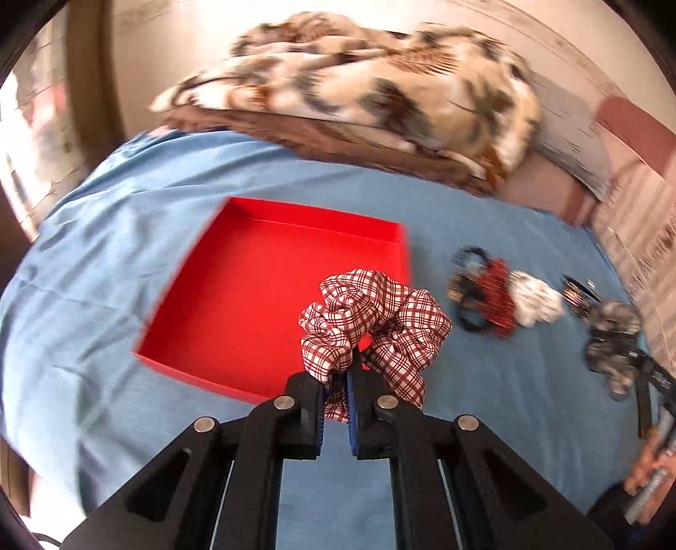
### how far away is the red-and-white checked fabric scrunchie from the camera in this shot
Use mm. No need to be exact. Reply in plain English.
I'd estimate 119 mm.

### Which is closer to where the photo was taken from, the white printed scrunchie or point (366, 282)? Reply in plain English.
Point (366, 282) is closer.

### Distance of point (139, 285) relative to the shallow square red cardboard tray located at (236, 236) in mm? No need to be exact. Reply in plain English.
About 141 mm, straight-line.

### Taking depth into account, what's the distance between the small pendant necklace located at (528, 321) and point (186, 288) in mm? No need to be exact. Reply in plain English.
I can't find the small pendant necklace in this picture.

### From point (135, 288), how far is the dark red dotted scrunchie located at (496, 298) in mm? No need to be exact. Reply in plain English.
Looks like 420 mm.

